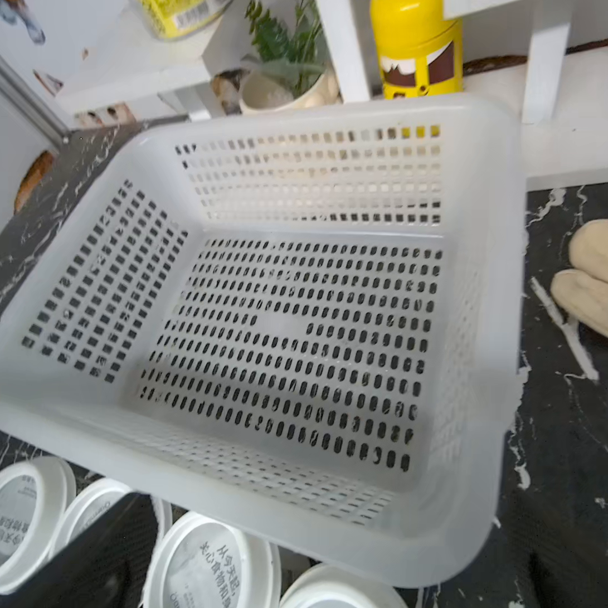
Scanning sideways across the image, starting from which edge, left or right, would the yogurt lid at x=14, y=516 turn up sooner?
left
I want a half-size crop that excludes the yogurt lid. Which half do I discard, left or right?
left
